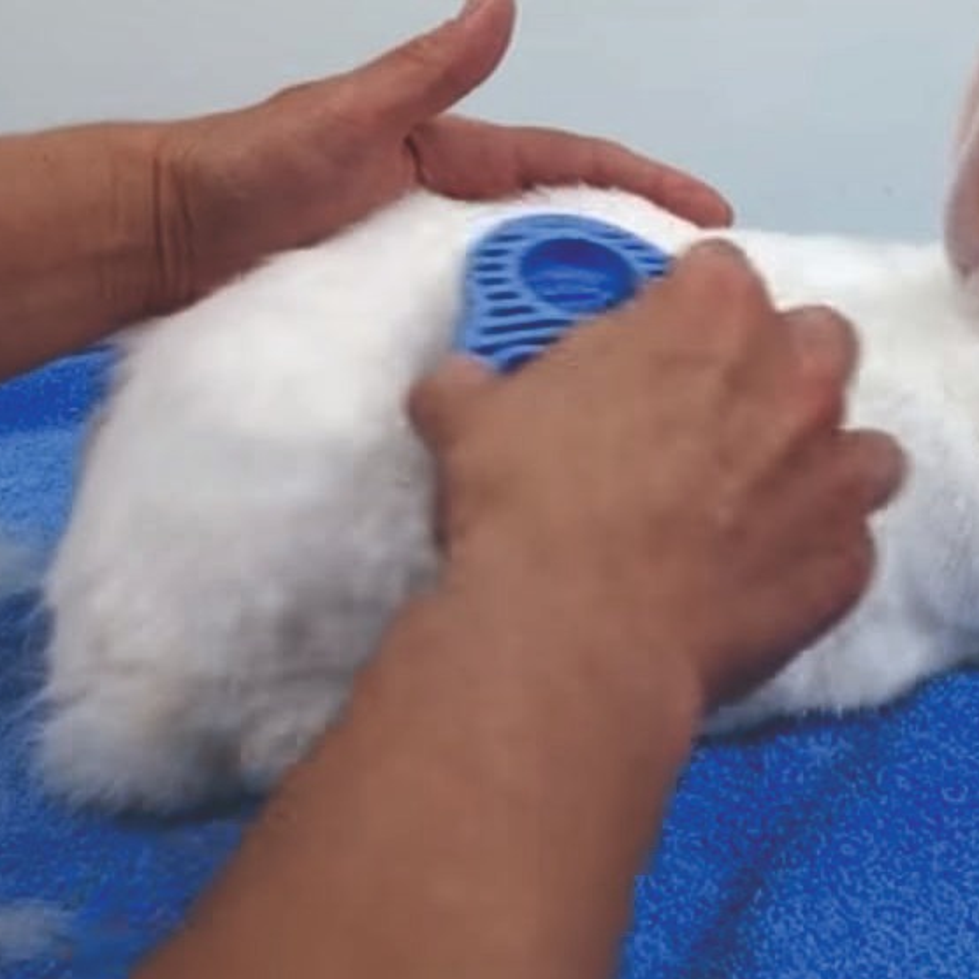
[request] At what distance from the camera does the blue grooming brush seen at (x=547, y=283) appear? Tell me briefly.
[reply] Somewhere near 67.8 centimeters.
